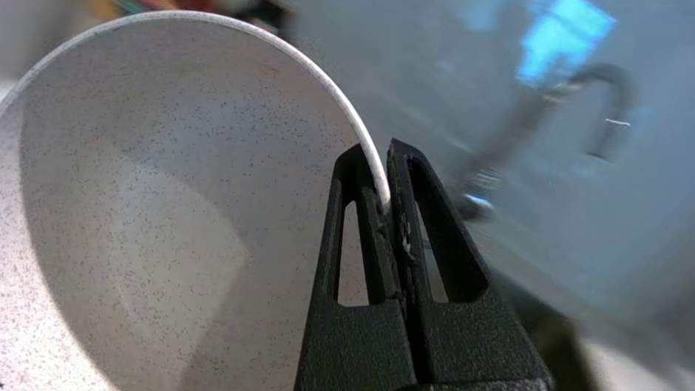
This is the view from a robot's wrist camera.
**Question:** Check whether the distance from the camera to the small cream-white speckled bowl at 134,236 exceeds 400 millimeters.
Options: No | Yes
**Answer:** No

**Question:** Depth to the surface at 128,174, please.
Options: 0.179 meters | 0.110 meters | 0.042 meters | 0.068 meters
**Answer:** 0.179 meters

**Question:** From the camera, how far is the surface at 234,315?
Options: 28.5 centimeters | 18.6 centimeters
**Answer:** 18.6 centimeters

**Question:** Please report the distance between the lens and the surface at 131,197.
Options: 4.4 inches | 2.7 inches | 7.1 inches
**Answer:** 7.1 inches

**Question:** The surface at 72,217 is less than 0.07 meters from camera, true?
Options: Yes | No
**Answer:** No

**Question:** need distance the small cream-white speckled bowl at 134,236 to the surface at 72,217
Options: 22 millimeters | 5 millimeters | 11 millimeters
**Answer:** 22 millimeters

